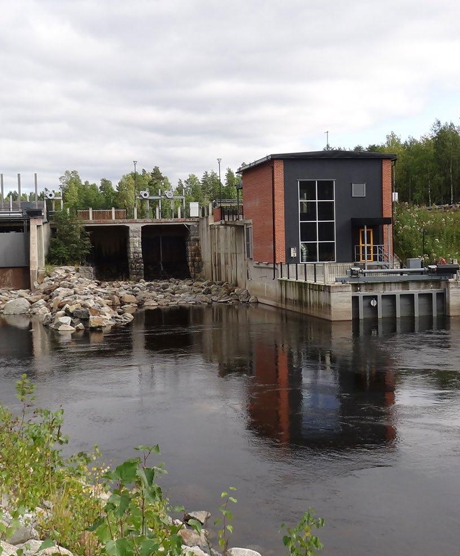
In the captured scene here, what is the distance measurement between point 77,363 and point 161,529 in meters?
15.5

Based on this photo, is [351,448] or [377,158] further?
[377,158]

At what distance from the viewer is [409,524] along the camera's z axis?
9594 millimetres

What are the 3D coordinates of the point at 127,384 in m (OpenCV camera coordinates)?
(-2.96, 3.09, 19.09)

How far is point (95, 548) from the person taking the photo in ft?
23.4

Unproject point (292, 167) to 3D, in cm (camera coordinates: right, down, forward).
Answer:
(359, -631, 3775)

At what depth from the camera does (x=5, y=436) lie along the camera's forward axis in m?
10.2

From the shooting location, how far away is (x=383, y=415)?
50.0ft

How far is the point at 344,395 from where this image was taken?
56.4 feet

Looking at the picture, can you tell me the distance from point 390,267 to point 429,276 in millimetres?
4436

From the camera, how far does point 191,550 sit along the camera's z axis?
305 inches

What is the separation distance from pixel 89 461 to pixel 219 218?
40.7m

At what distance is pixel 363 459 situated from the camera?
1229 centimetres

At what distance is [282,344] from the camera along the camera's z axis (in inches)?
1011

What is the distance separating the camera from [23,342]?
27.9 meters

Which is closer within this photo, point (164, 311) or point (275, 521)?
point (275, 521)

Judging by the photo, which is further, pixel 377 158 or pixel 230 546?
pixel 377 158

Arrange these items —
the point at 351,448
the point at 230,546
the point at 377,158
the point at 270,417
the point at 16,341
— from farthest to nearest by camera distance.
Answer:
the point at 377,158
the point at 16,341
the point at 270,417
the point at 351,448
the point at 230,546

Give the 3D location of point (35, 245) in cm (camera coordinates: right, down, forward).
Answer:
(-1348, -227, 4575)

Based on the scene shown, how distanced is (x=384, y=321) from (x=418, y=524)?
21.6m

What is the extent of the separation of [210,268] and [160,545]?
47696mm

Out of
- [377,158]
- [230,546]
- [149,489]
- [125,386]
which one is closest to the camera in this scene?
[149,489]

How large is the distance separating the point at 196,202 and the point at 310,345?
36.5 m
